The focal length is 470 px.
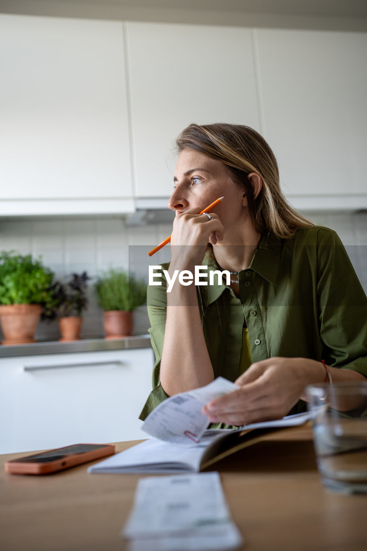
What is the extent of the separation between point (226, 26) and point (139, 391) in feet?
7.08

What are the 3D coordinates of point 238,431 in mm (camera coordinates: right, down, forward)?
(72, 204, 623)

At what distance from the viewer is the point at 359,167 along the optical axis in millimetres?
2533

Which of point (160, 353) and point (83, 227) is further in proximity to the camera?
point (83, 227)

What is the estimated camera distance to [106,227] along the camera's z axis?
8.78ft

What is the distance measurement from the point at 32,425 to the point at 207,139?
1.32 meters

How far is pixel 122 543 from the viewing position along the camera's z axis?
362 millimetres

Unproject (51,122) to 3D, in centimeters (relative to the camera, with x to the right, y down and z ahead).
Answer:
(-63, -72, 225)

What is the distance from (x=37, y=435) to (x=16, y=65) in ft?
5.52

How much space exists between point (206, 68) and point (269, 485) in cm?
231

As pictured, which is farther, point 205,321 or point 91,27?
point 91,27

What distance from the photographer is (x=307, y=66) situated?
2.52m

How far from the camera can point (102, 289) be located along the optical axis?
249cm

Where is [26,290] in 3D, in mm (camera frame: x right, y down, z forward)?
(-734, 71, 2213)

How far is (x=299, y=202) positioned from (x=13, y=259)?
4.85 feet

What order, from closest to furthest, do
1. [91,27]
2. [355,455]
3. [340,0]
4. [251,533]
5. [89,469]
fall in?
[251,533], [355,455], [89,469], [91,27], [340,0]

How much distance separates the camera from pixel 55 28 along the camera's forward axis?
2287 mm

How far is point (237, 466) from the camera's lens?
58 cm

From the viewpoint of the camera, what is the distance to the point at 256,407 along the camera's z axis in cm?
65

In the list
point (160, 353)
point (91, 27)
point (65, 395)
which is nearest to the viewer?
point (160, 353)

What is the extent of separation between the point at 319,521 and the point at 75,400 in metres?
1.70

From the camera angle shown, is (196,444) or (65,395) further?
(65,395)

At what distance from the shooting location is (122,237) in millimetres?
2689
